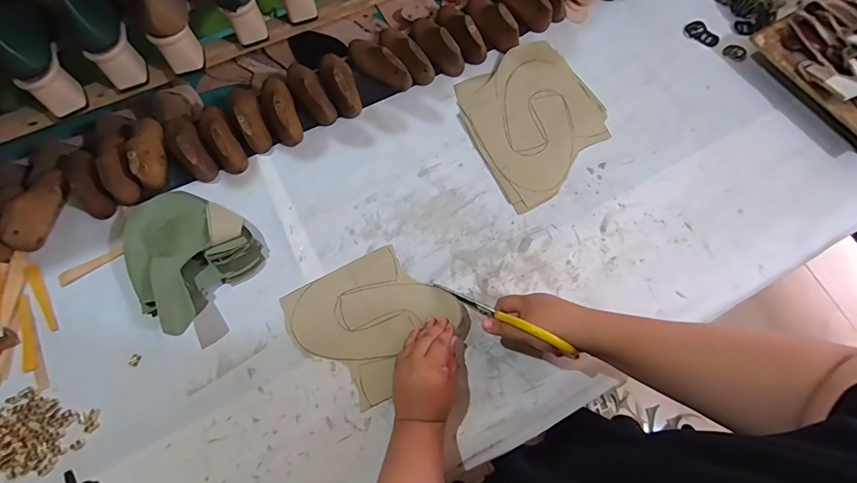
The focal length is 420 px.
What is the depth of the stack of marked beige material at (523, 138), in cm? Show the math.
Opposite edges: (474, 76), (551, 198)
Real span ≈ 23.9 cm
Apparent span = √((551 - 474)² + (198 - 76)²) = 144 px
Distance = focal length · real span / apparent span = 420 · 23.9 / 144 = 69.7 cm
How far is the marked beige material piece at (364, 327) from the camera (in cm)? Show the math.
Opposite edges: (289, 334), (394, 250)
Real span ≈ 19.5 cm
Apparent span = √((394 - 289)² + (334 - 250)²) = 134 px
Distance = focal length · real span / apparent span = 420 · 19.5 / 134 = 61.1 cm
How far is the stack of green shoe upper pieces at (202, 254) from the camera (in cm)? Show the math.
Opposite edges: (143, 313), (249, 223)
Real span ≈ 20.5 cm
Apparent span = √((249 - 143)² + (313 - 223)²) = 139 px
Distance = focal length · real span / apparent span = 420 · 20.5 / 139 = 61.9 cm
